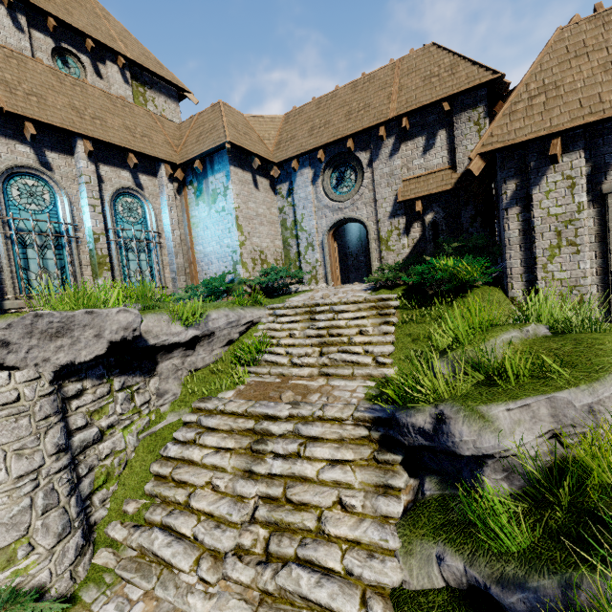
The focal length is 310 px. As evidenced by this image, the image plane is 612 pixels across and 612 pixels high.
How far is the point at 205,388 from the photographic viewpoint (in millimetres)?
7965

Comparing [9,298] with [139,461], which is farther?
[9,298]

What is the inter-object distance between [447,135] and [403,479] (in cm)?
1121

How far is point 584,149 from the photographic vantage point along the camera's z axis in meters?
6.84

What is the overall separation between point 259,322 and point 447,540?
7.79 meters

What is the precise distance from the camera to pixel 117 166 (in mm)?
11492

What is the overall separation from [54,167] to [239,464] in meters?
10.9

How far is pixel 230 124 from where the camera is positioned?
12984mm

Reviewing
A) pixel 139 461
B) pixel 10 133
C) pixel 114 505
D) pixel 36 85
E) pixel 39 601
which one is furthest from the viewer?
pixel 36 85

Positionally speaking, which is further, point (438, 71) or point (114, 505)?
point (438, 71)

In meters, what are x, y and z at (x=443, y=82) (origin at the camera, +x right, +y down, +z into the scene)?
(4.78, -7.78, 10.66)

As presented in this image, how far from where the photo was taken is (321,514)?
464cm

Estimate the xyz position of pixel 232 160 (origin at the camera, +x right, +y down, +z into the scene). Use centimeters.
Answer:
(-298, -594, 1247)

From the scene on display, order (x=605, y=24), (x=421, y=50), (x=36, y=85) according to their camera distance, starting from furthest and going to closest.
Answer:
(x=421, y=50)
(x=36, y=85)
(x=605, y=24)

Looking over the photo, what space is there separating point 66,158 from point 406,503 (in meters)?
13.5

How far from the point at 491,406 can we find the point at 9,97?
14116mm

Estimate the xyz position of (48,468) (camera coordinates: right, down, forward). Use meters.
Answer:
(-3.99, 2.51, 4.74)

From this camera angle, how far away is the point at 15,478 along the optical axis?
440cm

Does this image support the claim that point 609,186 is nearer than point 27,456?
No

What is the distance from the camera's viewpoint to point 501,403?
3.71 metres

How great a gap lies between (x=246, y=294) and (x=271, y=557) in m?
8.82

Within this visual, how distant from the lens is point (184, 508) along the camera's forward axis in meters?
5.32

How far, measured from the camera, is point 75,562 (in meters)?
4.70
